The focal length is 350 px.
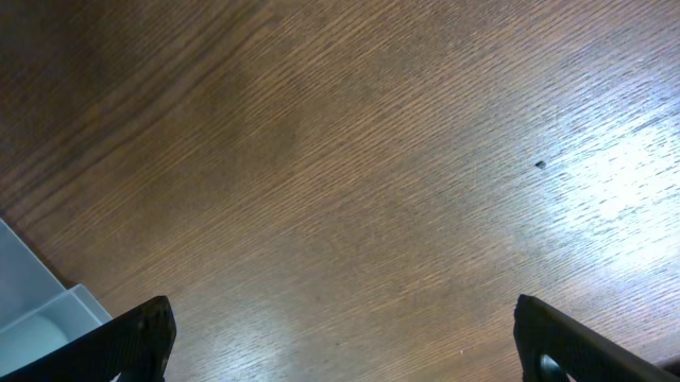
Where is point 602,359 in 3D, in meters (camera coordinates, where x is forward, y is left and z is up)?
(0.063, -0.049, -0.031)

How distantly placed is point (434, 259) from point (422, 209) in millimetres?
35

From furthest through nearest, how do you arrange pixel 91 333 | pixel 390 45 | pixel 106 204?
pixel 106 204 → pixel 390 45 → pixel 91 333

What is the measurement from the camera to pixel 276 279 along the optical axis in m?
0.236

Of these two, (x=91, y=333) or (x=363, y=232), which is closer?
(x=91, y=333)

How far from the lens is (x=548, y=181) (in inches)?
7.63

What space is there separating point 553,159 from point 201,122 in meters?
0.202

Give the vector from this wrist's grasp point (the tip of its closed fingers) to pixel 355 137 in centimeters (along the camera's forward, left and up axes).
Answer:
(10.3, -1.1, 6.5)

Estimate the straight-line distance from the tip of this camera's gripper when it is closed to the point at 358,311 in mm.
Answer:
152

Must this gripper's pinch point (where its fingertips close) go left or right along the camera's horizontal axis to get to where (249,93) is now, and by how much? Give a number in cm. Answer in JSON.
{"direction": "left", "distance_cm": 5.0}

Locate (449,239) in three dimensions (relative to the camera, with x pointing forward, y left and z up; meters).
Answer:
(0.212, -0.070, -0.031)

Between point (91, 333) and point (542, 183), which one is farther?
point (542, 183)

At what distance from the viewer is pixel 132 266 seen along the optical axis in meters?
0.247

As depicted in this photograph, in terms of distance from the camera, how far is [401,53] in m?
0.180

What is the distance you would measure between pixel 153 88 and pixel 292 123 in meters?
0.085

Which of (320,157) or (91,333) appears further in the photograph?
(320,157)

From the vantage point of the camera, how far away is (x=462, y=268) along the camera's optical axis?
218 millimetres

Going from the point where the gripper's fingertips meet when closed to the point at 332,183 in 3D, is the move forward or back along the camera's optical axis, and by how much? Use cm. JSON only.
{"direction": "forward", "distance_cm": 11.4}

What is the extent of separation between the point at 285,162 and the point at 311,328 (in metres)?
0.123

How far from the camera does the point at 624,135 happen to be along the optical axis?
18.1 cm

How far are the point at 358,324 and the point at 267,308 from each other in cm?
6.6

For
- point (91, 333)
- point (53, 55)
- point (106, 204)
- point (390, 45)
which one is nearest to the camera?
point (91, 333)

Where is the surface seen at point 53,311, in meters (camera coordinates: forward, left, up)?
(0.267, 0.222, -0.095)

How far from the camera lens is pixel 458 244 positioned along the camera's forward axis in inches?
8.38

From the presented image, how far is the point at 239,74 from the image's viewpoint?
193mm

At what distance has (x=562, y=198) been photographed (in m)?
0.196

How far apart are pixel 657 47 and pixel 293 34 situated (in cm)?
18.0
